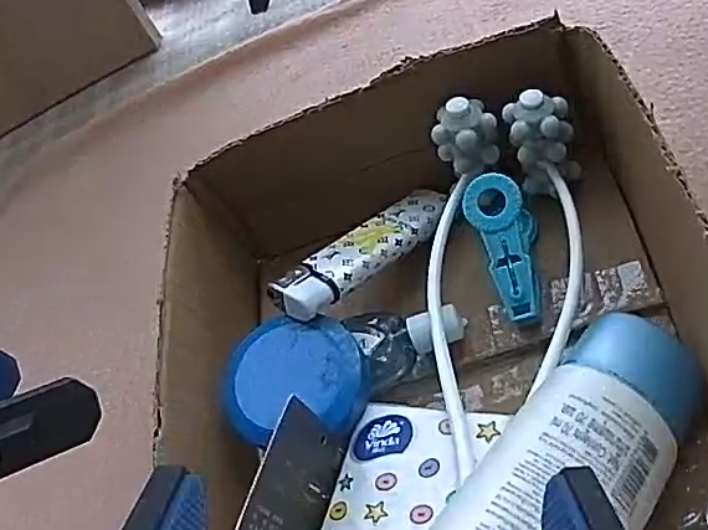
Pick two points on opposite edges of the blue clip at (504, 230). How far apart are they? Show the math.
Real span ~ 5.3 cm
Edge pixels: (482, 176), (541, 318)
Span in pixels = sqrt((541 - 482)**2 + (318 - 176)**2) = 154 px
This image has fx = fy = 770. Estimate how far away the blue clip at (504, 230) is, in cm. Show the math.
Depth = focal length * real span / span in pixels = 770 * 5.3 / 154 = 26.5 cm
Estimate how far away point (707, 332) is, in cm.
20.9
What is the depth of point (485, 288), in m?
0.28
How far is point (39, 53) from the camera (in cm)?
48.6
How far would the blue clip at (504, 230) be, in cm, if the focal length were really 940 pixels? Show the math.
Depth = focal length * real span / span in pixels = 940 * 5.3 / 154 = 32.4 cm
